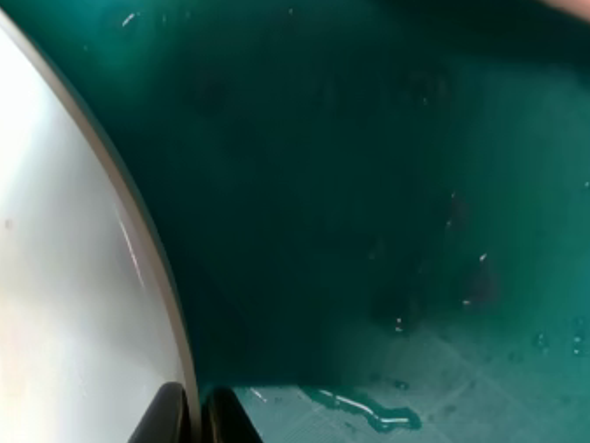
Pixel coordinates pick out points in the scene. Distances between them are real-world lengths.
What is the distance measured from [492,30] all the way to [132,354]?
0.081 metres

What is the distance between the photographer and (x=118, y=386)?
0.354 feet

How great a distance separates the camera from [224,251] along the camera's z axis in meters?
0.098

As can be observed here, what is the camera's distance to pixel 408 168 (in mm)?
92

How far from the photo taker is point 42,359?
4.28 inches

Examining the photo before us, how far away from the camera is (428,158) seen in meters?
0.091

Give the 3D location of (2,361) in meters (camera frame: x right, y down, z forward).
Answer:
(-0.060, 0.029, 0.110)

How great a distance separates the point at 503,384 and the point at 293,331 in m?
0.035

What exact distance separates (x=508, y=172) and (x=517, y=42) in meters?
0.019

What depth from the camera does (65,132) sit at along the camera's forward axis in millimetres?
95

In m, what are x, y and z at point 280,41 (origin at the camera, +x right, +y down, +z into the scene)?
(-0.002, -0.028, 0.088)

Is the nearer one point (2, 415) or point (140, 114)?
point (140, 114)

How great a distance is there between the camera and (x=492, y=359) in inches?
3.93

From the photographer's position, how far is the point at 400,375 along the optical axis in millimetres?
102

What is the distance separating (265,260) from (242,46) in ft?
0.116

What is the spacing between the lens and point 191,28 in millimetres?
88

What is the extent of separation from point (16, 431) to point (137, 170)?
0.065 m

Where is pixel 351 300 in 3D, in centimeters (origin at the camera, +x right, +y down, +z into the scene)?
(0.9, 1.3, 9.9)

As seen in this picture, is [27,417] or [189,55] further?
[27,417]

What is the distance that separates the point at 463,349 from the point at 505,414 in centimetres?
1.4
